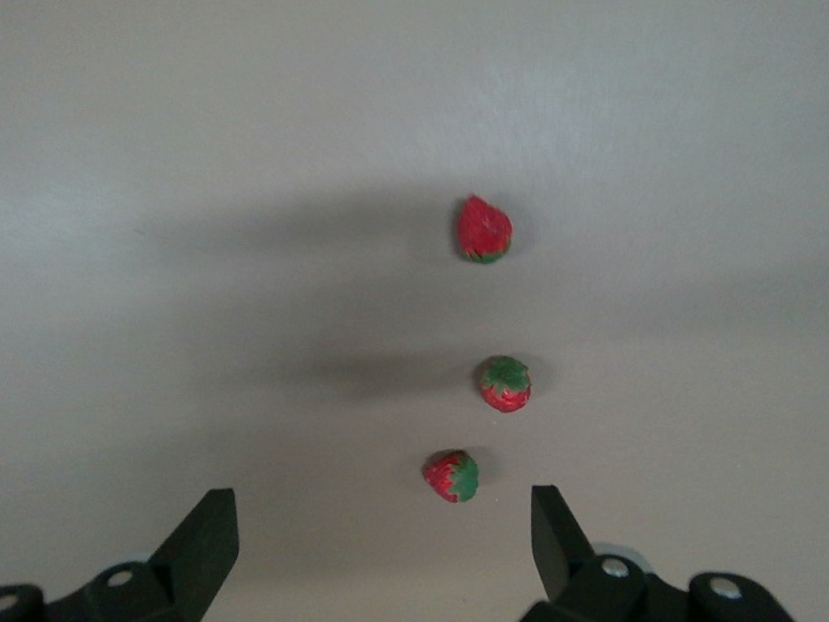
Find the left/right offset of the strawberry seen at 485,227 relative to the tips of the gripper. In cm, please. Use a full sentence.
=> In the left-right direction, the strawberry seen at 485,227 is displaced from the claw by 5.0 cm to the right.
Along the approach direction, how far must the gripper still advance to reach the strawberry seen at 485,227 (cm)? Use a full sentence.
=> Ignoring sideways offset, the strawberry seen at 485,227 is ahead of the fingertips along the gripper's axis by 13.0 cm.
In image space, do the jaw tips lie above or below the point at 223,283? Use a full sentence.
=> The jaw tips appear below the point at 223,283 in the 2D image.
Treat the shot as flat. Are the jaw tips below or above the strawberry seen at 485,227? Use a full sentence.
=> The jaw tips appear below the strawberry seen at 485,227 in the shot.
